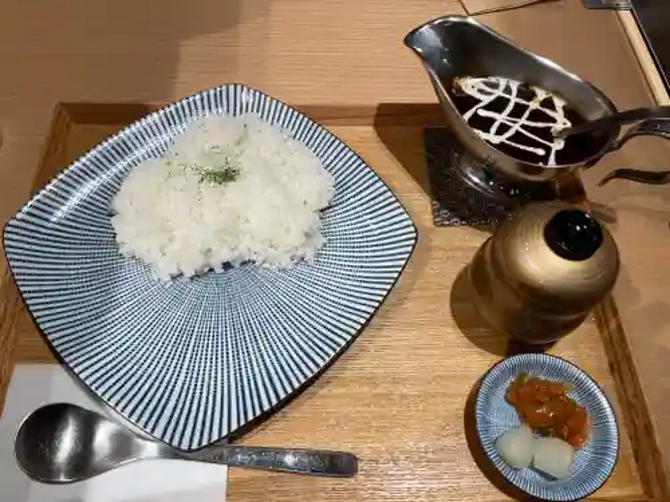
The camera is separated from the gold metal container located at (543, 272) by 52 cm.
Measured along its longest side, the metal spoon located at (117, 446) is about 18 cm.
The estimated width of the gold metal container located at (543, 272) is 7 cm.
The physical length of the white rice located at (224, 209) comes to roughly 13 cm.
